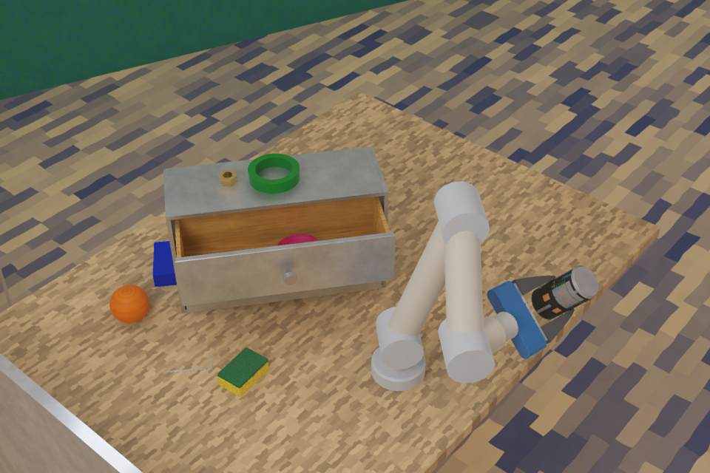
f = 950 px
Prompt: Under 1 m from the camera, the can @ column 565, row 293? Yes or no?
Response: no

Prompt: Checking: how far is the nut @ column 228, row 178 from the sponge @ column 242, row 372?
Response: 0.39 m

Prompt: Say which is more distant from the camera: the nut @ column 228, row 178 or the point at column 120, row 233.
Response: the point at column 120, row 233

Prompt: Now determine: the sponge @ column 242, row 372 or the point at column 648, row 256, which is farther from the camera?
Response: the point at column 648, row 256

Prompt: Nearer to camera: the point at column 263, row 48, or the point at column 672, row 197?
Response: the point at column 672, row 197

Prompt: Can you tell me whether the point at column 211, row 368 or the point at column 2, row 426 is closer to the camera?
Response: the point at column 2, row 426

